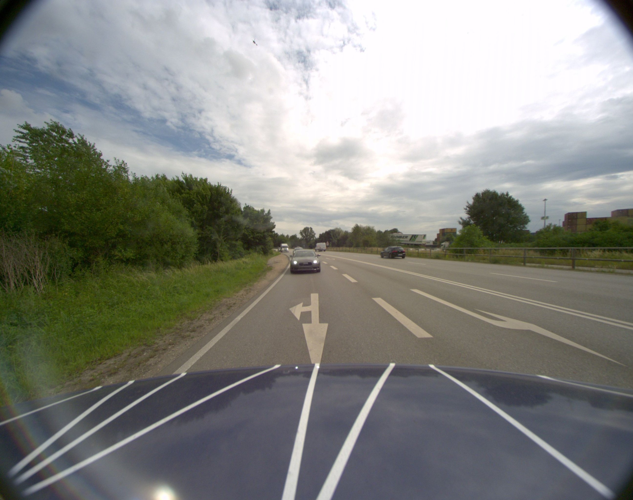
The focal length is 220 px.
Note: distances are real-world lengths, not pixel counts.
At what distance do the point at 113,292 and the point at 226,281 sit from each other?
537 cm

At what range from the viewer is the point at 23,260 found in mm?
5969

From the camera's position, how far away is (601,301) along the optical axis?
5886mm

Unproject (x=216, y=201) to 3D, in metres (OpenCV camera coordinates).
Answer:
(-10.61, -5.32, 23.27)

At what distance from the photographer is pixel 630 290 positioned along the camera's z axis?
7033mm

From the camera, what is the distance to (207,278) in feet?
35.9

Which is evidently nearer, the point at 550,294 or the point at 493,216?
the point at 550,294

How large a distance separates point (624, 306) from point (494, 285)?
3.19 meters

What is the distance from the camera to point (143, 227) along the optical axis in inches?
431

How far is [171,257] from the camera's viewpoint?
13684 mm

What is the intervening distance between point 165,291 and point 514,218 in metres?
52.6

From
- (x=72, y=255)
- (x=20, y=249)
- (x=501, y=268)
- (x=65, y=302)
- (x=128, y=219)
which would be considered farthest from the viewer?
(x=501, y=268)

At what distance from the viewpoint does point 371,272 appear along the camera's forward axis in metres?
13.7

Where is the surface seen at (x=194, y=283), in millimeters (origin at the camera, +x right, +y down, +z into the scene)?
(-5049, 1266, 9128)

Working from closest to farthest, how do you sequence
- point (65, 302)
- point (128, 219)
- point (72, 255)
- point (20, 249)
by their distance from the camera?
point (65, 302) → point (20, 249) → point (72, 255) → point (128, 219)

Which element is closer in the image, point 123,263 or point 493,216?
point 123,263

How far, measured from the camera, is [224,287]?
396 inches

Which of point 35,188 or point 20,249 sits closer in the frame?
point 20,249

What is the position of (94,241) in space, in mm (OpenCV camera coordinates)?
(-8981, -427, 8935)

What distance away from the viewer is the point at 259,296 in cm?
784

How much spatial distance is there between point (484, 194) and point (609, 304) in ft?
158

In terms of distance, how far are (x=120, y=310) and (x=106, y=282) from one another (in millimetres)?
2274

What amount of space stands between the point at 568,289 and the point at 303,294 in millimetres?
8880
